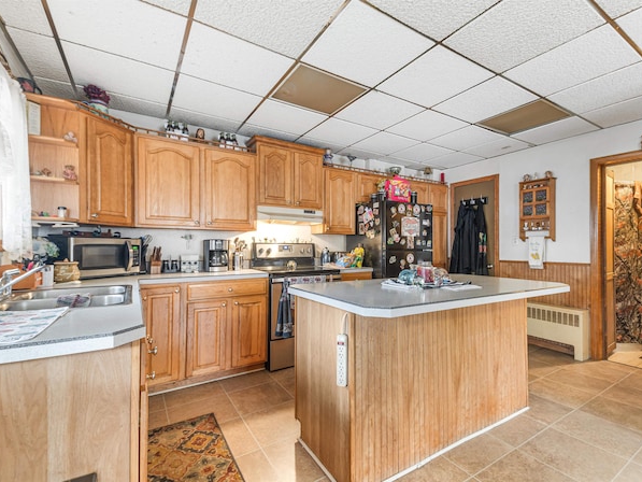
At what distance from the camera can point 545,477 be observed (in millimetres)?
1640

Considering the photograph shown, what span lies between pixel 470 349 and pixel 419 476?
77 centimetres

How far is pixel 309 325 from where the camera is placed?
1876 mm

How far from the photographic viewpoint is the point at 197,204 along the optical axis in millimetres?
3175

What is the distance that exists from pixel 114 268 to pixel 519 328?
10.9ft

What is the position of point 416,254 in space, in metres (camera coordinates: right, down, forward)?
(1.27, 0.18, 4.11)

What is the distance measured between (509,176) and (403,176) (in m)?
1.45

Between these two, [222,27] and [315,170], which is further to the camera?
[315,170]

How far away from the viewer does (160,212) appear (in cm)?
300

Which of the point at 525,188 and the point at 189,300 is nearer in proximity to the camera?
the point at 189,300

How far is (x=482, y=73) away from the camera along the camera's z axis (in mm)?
2322

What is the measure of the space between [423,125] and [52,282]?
349cm

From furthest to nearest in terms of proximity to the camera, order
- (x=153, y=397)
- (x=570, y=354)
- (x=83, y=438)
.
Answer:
1. (x=570, y=354)
2. (x=153, y=397)
3. (x=83, y=438)

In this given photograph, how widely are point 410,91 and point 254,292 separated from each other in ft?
7.59

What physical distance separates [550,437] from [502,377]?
0.42 metres

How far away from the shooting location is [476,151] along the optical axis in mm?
4179

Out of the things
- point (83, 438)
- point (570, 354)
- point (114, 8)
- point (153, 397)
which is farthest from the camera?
point (570, 354)

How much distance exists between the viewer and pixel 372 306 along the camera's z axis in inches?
54.8

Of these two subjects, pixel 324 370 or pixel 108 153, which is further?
pixel 108 153

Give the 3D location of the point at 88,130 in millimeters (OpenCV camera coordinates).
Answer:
(-1794, -853, 2463)

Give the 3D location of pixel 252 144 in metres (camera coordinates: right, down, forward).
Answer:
(-0.78, -1.10, 3.57)

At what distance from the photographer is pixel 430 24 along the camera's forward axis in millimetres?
1808

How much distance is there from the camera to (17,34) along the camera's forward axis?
194 centimetres
